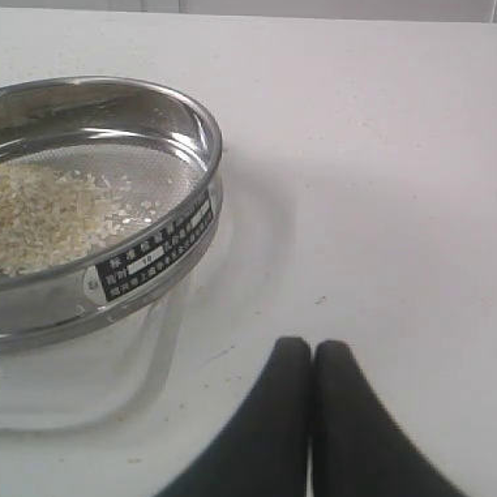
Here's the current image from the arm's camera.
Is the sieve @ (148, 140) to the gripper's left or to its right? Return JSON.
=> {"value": "left"}
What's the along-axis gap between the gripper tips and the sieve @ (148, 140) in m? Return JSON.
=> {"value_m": 0.338}
